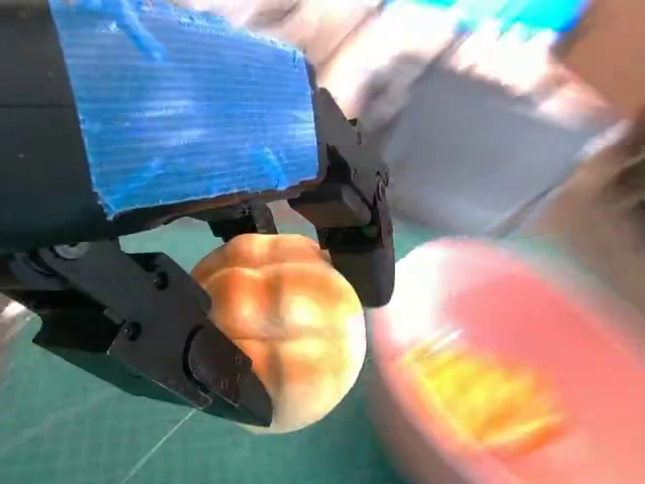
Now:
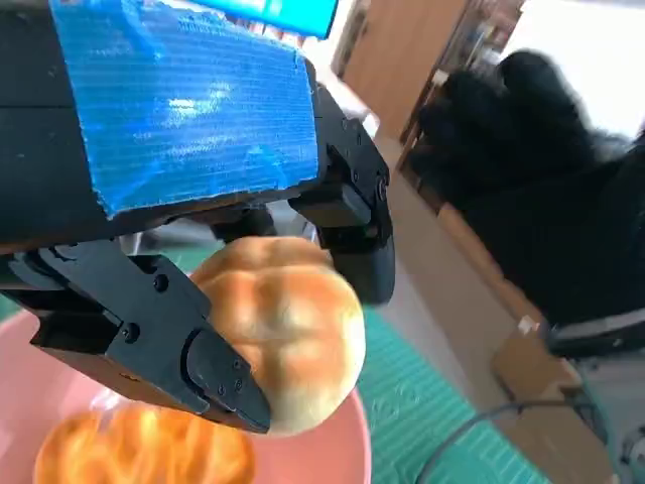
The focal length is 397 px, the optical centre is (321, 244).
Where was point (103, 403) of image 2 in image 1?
[422, 338]
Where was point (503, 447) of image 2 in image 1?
out of view
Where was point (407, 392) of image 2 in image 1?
out of view
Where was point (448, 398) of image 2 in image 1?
out of view
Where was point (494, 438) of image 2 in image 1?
out of view
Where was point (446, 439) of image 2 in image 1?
out of view
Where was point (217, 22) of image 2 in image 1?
on the gripper
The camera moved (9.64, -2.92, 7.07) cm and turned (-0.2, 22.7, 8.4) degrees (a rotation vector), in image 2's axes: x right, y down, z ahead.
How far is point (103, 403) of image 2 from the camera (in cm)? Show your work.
Same point in image 1: (422, 338)
Lens distortion: small
Without the rotation = (422, 338) rotated by (0.2, -22.7, -8.4) degrees = (275, 330)
Shift in x = 275 - 103 = 172 px
Pixels from centre = 275 - 321 = -46 px
Depth = (focal length · move right - pixels from centre · move ahead) / shift = (397 · 9.64 - (-46) · 7.07) / 172 = (3827.08 - (-325.22)) / 172 = 4152.3 / 172 = 24.1 cm
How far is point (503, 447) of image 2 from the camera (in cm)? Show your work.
Same point in image 1: out of view, so can't triangulate
Estimated depth ≈ 36.6 cm
